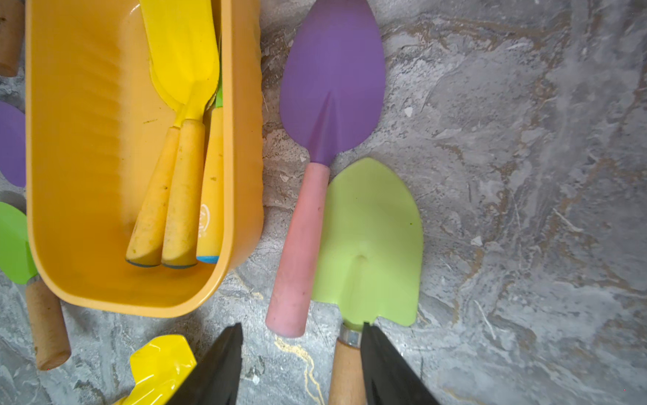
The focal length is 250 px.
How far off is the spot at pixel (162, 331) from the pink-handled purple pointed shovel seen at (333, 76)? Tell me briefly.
About 24.8 cm apart.
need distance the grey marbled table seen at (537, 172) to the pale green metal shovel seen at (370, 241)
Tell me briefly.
Roughly 10.4 cm in a straight line.
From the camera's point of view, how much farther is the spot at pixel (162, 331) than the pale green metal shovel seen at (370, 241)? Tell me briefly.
4.2 cm behind.
